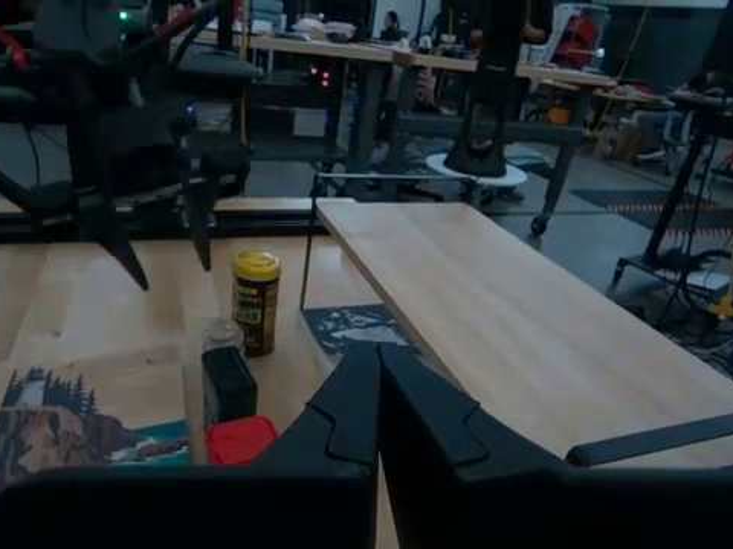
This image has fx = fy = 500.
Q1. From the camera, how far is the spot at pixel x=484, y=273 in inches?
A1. 18.0 inches

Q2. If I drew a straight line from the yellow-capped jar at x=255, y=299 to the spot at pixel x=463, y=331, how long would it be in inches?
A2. 9.1 inches

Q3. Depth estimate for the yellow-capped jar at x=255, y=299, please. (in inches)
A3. 19.8 inches

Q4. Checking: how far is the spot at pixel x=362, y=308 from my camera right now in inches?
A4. 24.5 inches

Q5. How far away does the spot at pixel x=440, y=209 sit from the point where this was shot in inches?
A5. 23.4 inches

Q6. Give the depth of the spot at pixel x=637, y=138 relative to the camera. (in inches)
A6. 201.2 inches

